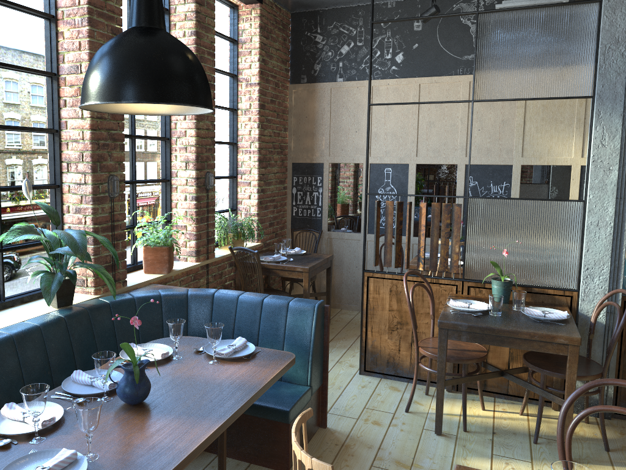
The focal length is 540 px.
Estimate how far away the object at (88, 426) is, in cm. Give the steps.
Edges: (88, 397), (88, 462)
True size ~ 22.0 cm
Size in pixels = 462 - 397 = 65 px
Distance = focal length * true size / size in pixels = 540 * 22.0 / 65 = 182.8 cm
